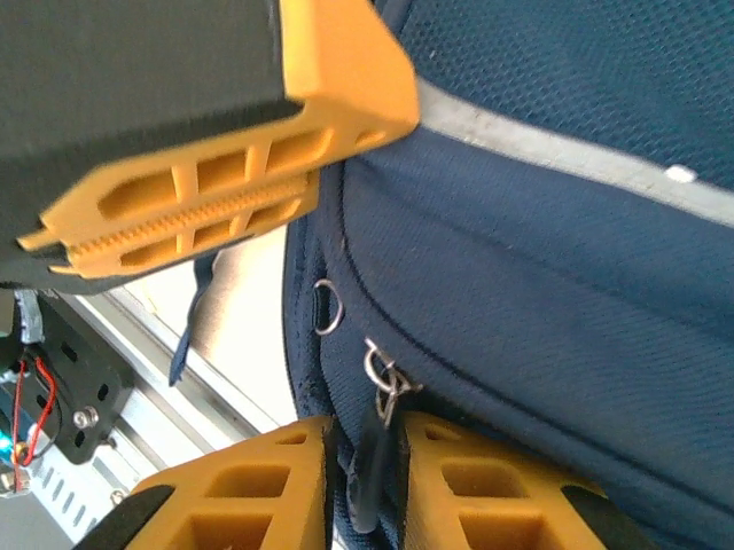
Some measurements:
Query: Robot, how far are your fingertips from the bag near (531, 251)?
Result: 5.0 centimetres.
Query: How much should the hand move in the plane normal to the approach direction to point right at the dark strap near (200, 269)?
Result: Left 8.5 centimetres, down 2.8 centimetres.
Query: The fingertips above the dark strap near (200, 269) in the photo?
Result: No.
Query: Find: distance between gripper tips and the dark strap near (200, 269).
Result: 16.0 centimetres.
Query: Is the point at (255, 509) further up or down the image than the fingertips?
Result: Down.
